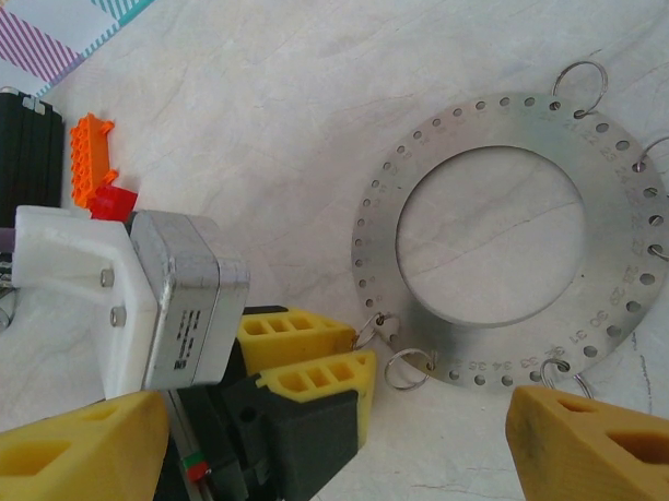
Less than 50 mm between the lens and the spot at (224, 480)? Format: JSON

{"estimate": false}

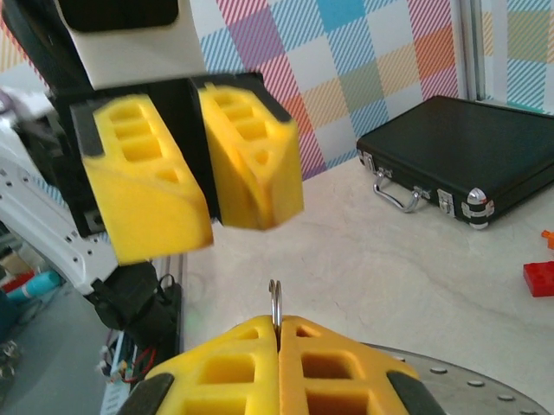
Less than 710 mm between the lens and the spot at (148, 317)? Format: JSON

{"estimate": true}

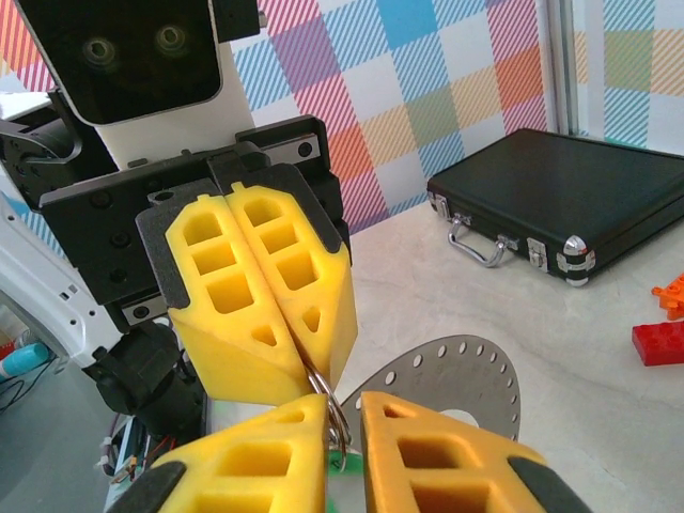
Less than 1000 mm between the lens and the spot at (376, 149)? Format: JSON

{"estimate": true}

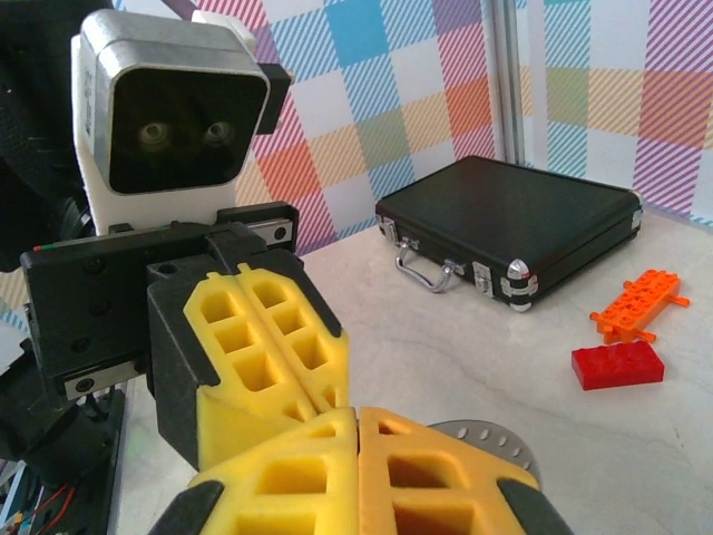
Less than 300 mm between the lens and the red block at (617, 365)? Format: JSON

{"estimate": false}

